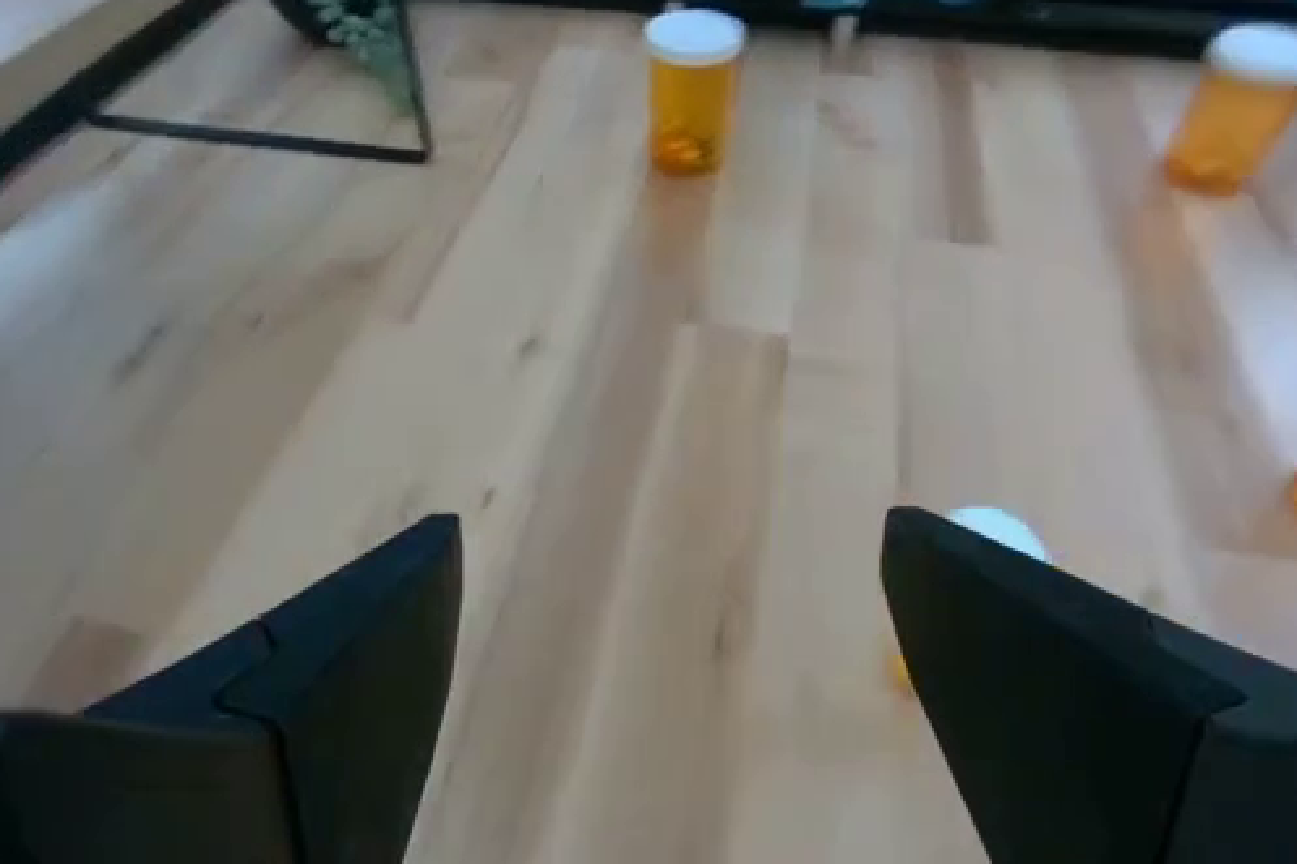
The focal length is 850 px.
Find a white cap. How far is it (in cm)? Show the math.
Pixel: (698, 37)
Opposite edges: (645, 37), (745, 37)
Apparent size = 745 - 645 = 100 px
Physical size ≈ 4.6 cm
Depth = focal length * physical size / apparent size = 850 * 4.6 / 100 = 39.1 cm
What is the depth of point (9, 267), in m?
0.383
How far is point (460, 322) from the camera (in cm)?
35.5
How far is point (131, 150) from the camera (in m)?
0.450
